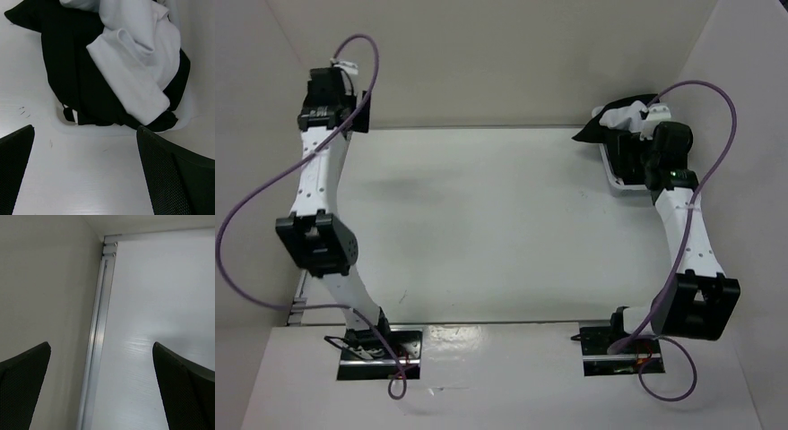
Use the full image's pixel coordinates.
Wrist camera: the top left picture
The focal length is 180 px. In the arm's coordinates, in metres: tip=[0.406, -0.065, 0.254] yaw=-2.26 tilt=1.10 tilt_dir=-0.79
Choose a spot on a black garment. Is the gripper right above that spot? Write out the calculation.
Black garment: pixel (65, 67)
Where the gripper would land: (69, 138)
Gap right in the picture ≈ -0.017 m
Gap up in the picture ≈ 0.092 m
Picture right, in the arm's axes = (cos(yaw), sin(yaw)) = (cos(-2.26), sin(-2.26)) = (-0.636, -0.772)
Picture up, in the arm's axes = (-sin(yaw), cos(yaw)) = (0.772, -0.636)
Move = gap right · picture right + gap up · picture up = -0.017 · (-0.636, -0.772) + 0.092 · (0.772, -0.636) = (0.082, -0.045) m
Target = tip + move = (0.406, -0.065) + (0.082, -0.045) = (0.488, -0.110) m
Distance to move = √(0.082² + (-0.045)²) = 0.094 m
Lined up (within 0.02 m)? 0.094 ≥ 0.02, so no
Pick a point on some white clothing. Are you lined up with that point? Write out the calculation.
White clothing: pixel (132, 58)
Where the gripper would land: (69, 138)
Gap right in the picture ≈ 0.073 m
Gap up in the picture ≈ 0.103 m
Picture right, in the arm's axes = (cos(yaw), sin(yaw)) = (cos(-2.26), sin(-2.26)) = (-0.636, -0.772)
Picture up, in the arm's axes = (-sin(yaw), cos(yaw)) = (0.772, -0.636)
Move = gap right · picture right + gap up · picture up = 0.073 · (-0.636, -0.772) + 0.103 · (0.772, -0.636) = (0.033, -0.122) m
Target = tip + move = (0.406, -0.065) + (0.033, -0.122) = (0.439, -0.187) m
Distance to move = √(0.033² + (-0.122)²) = 0.126 m
Lined up (within 0.02 m)? 0.126 ≥ 0.02, so no
